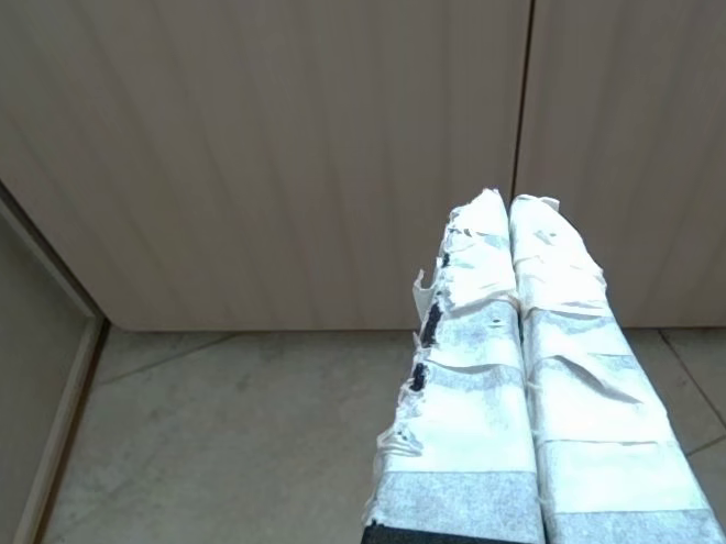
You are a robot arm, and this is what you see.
> What is the Euclidean distance between the spot at (157, 429) and the spot at (400, 114)? Answer in mm. Reply in plain English.
About 477 millimetres.
> Which is nearer to us in this shot, the spot at (256, 189) or the spot at (157, 429)? Reply in plain English.
The nearer one is the spot at (256, 189).
> please estimate depth for the spot at (717, 252)
Answer in mm. Reply in plain English.
That's 637 millimetres.
> Would you say the spot at (158, 221) lies more than 1000 millimetres from where the camera is?
No
> The spot at (400, 114) is how far from the camera? Answer in mm. Reply in plain English.
523 millimetres or so.
